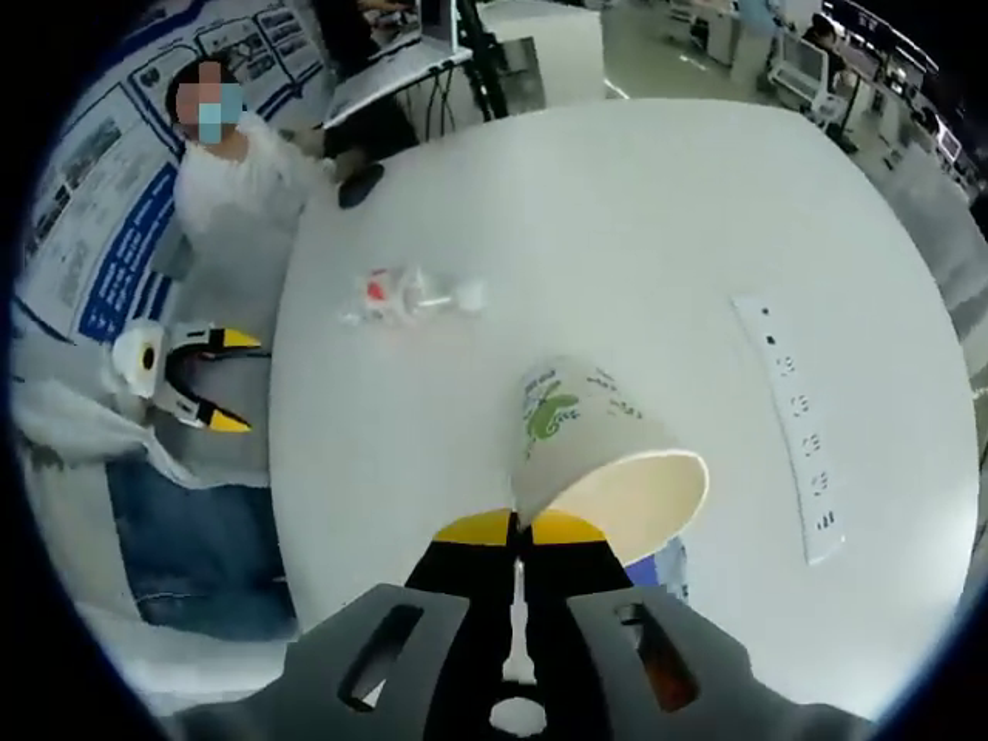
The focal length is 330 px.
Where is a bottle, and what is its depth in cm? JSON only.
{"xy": [392, 294], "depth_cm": 28.6}
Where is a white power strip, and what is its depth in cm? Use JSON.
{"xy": [769, 323], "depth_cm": 25.8}
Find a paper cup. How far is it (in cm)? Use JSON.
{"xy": [598, 462], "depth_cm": 8.8}
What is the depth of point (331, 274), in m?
0.400
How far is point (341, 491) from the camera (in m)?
0.286
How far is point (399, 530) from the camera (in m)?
0.263
